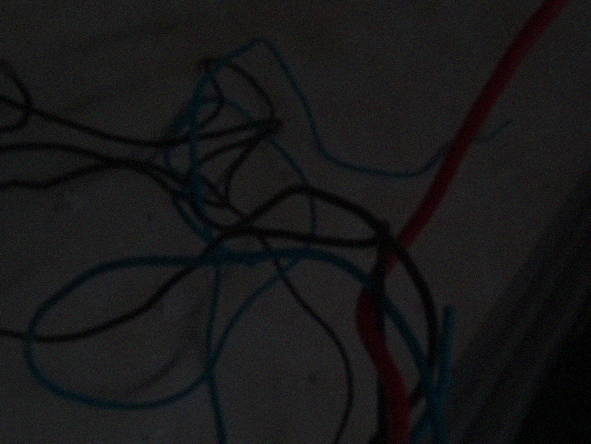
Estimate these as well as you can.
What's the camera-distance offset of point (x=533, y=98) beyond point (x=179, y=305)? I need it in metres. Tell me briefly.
Point (x=533, y=98) is 0.197 m farther back.
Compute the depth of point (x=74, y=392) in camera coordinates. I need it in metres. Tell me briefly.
I'd say 0.199 m.
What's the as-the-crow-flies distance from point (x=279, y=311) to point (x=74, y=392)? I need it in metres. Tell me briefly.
About 0.077 m.
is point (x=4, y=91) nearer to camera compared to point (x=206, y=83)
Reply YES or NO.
YES
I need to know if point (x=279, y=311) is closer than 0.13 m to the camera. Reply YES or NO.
NO
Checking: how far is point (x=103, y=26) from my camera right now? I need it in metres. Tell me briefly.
It's 0.232 m away.
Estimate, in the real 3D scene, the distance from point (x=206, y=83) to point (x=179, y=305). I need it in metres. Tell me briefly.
It's about 0.079 m.
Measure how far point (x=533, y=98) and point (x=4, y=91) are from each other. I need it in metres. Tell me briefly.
Somewhere around 0.315 m.
